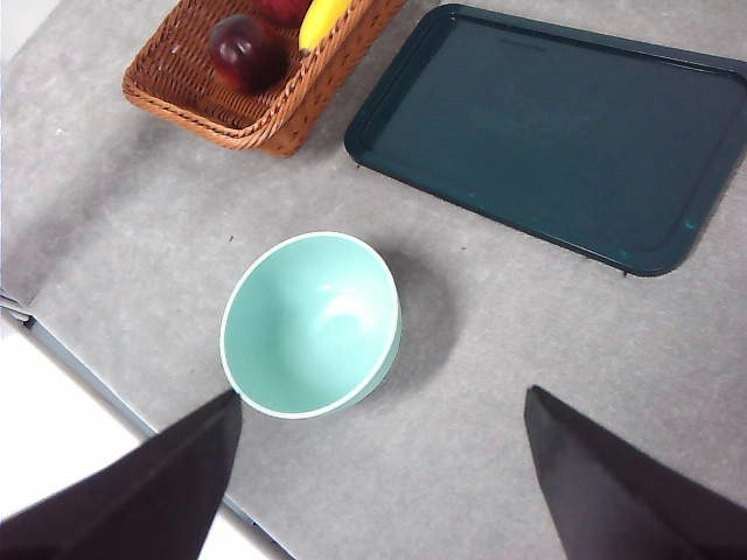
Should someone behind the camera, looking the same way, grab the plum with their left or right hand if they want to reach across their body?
right
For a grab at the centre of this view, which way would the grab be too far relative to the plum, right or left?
right
